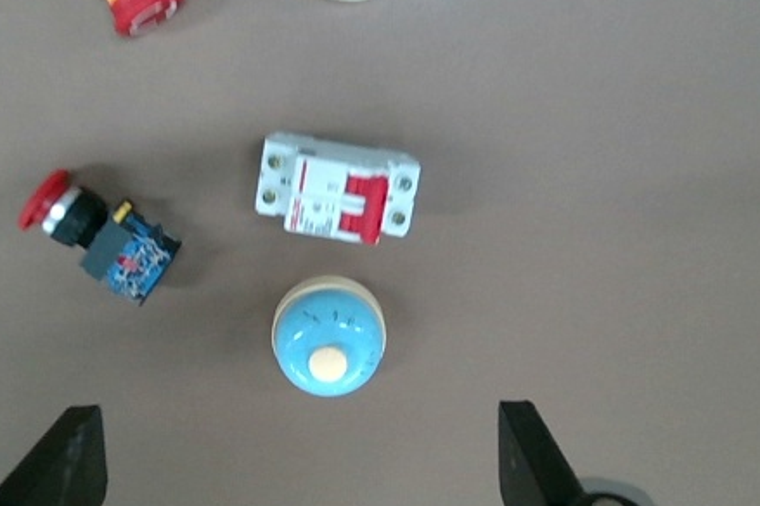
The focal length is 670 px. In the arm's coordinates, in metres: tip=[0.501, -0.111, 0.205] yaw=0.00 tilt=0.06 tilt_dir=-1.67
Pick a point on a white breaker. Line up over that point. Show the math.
White breaker: pixel (331, 189)
Spot straight below the gripper: (323, 212)
Error right in the picture ~ 0.006 m
Error up in the picture ~ 0.026 m
Picture right, in the arm's axes = (cos(yaw), sin(yaw)) = (cos(0.00), sin(0.00)) = (1.000, 0.000)
Picture up, in the arm's axes = (-sin(yaw), cos(yaw)) = (0.000, 1.000)
Move = error right * picture right + error up * picture up = 0.006 * (1.000, 0.000) + 0.026 * (0.000, 1.000) = (0.006, 0.026) m
Target = tip + move = (0.501, -0.111) + (0.006, 0.026) = (0.507, -0.085) m
Distance to move = sqrt(0.006**2 + 0.026**2) = 0.027 m
Lined up before the move (within 0.02 m)? 0.027 >= 0.02, so no
